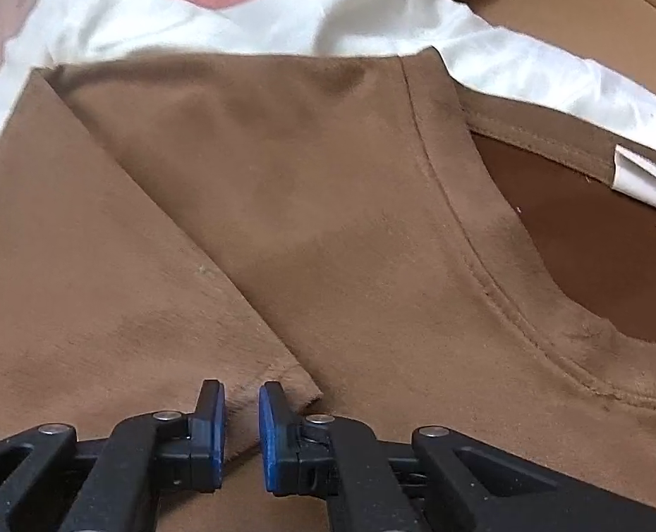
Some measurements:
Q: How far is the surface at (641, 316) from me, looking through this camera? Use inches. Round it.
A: About 7 in.
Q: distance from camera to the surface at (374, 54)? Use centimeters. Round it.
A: About 24 cm.
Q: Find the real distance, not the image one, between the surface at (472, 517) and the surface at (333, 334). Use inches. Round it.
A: About 4 in.
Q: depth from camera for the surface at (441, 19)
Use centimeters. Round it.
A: About 26 cm.
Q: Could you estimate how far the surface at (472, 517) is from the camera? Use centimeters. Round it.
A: About 6 cm.
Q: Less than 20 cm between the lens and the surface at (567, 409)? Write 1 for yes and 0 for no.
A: 1
